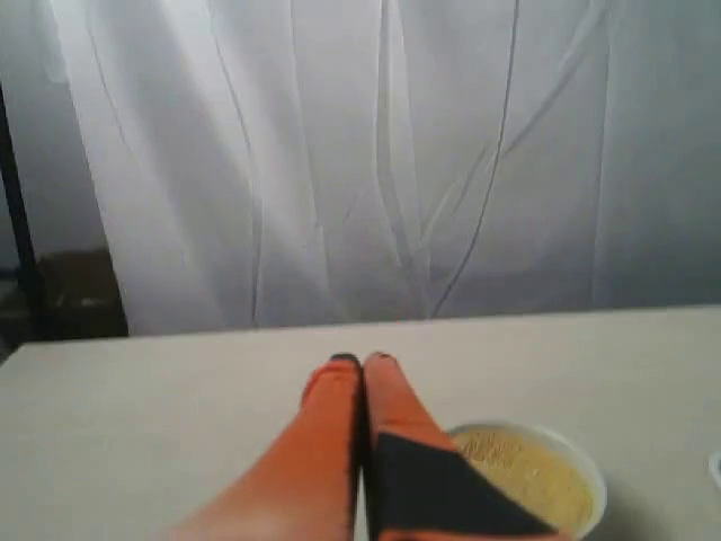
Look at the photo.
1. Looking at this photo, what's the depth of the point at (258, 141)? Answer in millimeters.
Estimated at 766 millimeters.
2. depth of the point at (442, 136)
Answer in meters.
I'd estimate 0.760 meters.
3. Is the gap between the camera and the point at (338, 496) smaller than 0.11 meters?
Yes
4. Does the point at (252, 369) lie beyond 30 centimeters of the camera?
Yes
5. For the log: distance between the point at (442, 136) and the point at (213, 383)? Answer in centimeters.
It's about 43.3 centimeters.
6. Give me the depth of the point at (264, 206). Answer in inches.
That's 31.4 inches.
